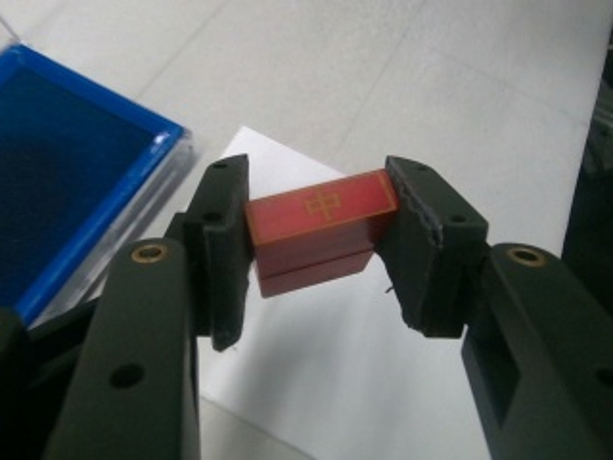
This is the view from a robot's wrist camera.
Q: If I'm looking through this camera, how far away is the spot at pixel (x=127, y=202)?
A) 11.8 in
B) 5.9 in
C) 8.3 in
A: B) 5.9 in
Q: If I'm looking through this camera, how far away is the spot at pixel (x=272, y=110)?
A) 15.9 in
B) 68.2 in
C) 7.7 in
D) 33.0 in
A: C) 7.7 in
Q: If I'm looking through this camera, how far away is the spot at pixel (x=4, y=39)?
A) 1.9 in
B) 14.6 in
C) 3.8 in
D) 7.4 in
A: D) 7.4 in
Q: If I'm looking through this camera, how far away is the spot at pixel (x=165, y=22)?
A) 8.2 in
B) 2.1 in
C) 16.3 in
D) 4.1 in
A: A) 8.2 in
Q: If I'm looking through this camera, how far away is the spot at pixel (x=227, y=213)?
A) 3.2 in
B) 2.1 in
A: A) 3.2 in
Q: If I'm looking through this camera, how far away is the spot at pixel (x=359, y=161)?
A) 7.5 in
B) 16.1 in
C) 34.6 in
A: A) 7.5 in
